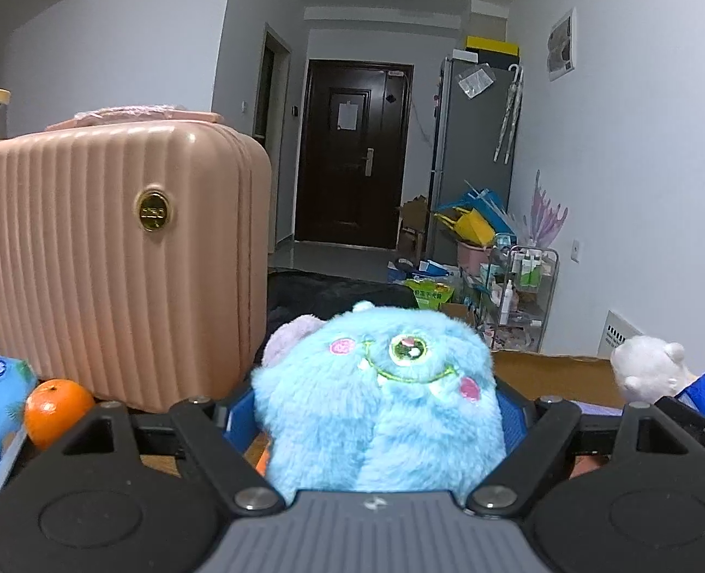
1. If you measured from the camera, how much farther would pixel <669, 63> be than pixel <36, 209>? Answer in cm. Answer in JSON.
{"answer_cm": 55.7}
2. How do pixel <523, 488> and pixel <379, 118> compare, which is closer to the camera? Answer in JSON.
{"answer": "pixel <523, 488>"}
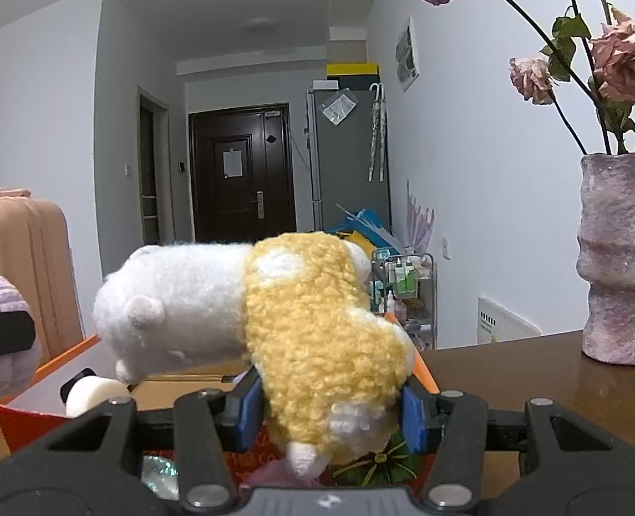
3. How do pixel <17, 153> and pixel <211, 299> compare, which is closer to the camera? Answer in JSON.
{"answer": "pixel <211, 299>"}
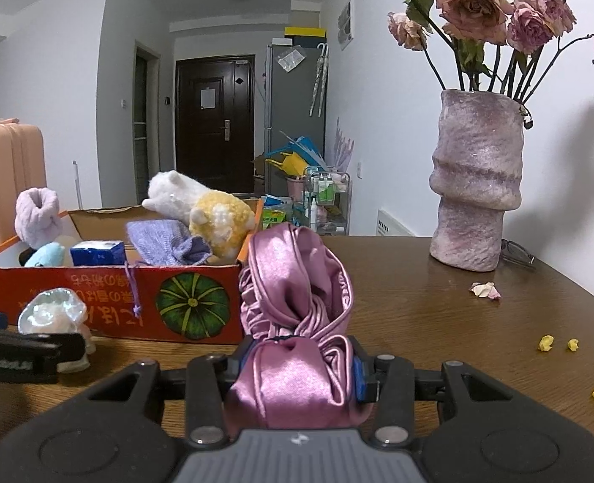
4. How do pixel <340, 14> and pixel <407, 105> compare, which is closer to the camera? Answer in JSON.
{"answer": "pixel <407, 105>"}
